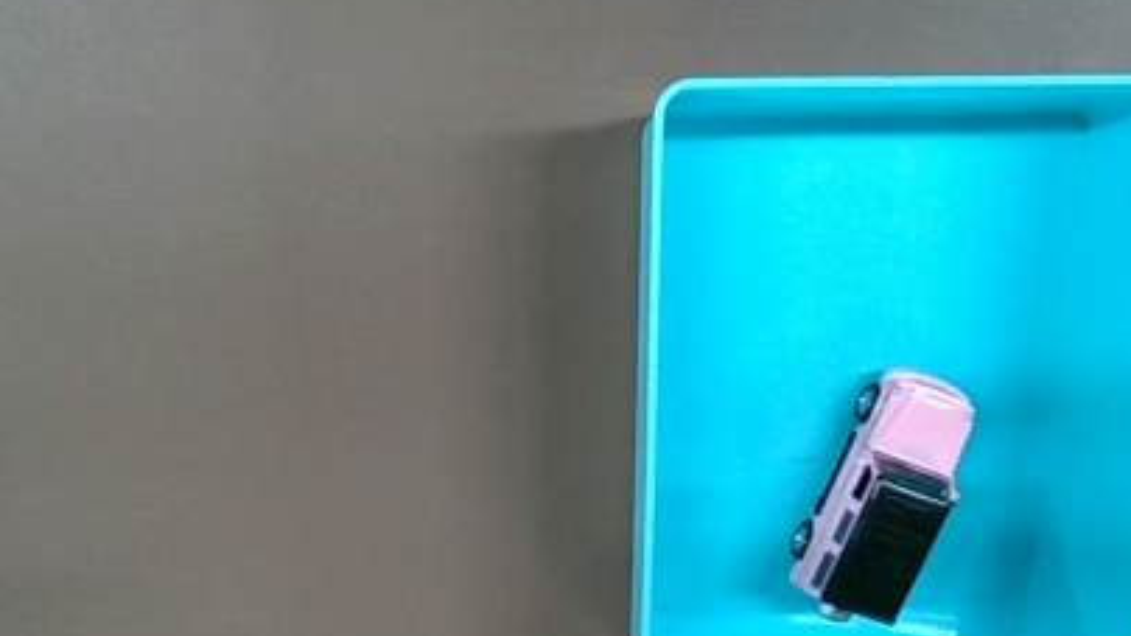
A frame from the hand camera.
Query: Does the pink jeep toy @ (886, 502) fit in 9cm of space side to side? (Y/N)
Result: Y
